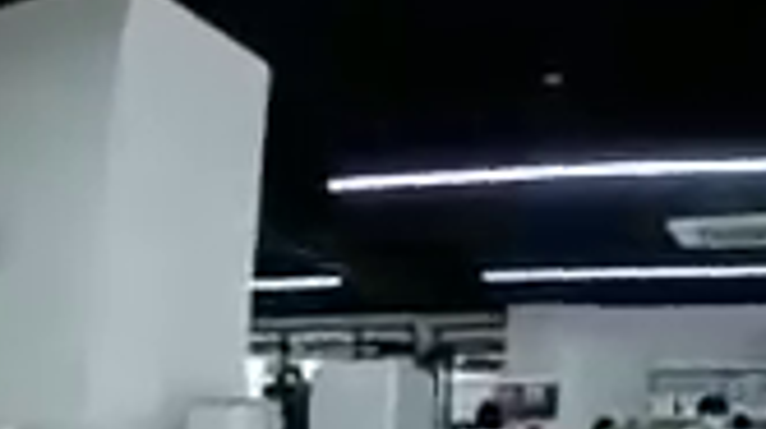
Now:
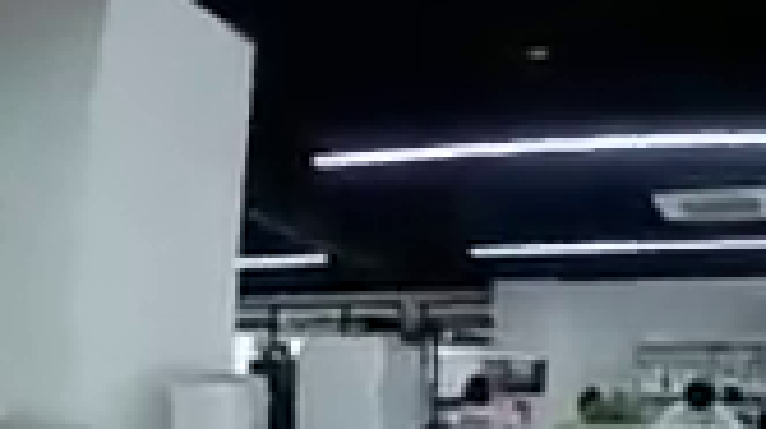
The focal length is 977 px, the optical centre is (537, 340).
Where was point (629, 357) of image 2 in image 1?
[642, 383]
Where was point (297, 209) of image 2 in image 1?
[312, 232]
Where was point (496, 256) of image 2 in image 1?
[509, 280]
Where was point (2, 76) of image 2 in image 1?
[17, 95]
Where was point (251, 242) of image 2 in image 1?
[265, 264]
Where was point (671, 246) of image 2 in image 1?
[684, 273]
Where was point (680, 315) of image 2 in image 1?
[693, 342]
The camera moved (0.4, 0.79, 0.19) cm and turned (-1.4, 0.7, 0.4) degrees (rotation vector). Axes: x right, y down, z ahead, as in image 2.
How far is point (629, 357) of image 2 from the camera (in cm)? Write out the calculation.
Match in image 1: (642, 383)
Lens distortion: small
With the camera's turn undone = (642, 383) rotated by (1.4, -0.7, -0.4) degrees = (630, 358)
Shift in x = 630 - 629 = 1 px, too small to triangulate
Depth: about 523.8 cm
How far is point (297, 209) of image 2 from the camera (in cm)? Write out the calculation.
Match in image 1: (312, 232)
Lens distortion: small
With the camera's turn undone = (312, 232) rotated by (1.4, -0.7, -0.4) degrees = (298, 209)
Shift in x = 298 - 297 = 1 px, too small to triangulate
Depth: about 545.9 cm
